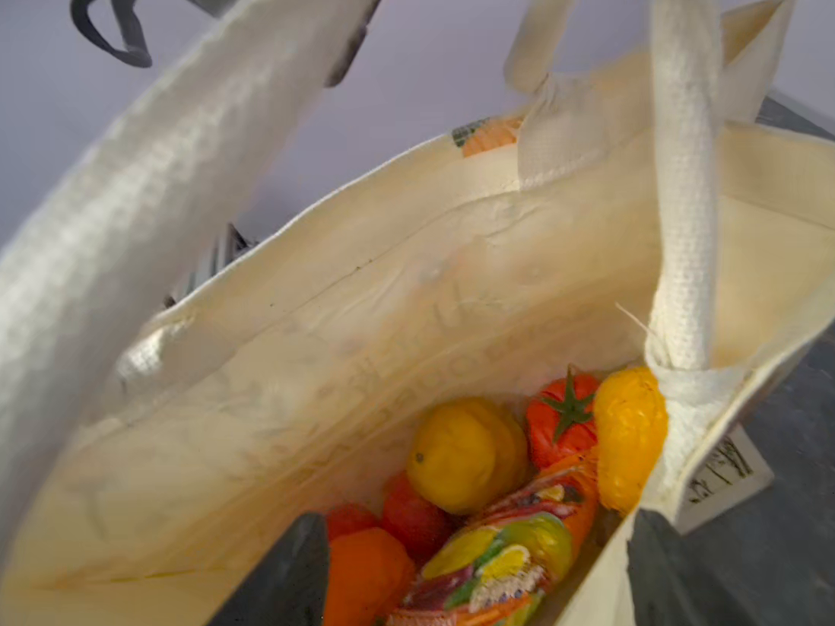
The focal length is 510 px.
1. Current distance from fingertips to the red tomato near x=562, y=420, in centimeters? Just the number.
27.2
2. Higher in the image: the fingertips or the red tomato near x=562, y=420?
the red tomato near x=562, y=420
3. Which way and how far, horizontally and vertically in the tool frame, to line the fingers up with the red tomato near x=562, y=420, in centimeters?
6.3 right, then 17.0 down
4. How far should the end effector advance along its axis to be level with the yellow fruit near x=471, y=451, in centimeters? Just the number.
17.6
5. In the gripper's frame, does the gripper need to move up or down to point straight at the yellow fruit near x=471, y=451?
down
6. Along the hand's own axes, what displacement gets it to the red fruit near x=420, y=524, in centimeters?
3.3 left, then 20.6 down, then 15.6 forward
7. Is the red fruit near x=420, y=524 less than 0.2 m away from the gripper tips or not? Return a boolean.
false
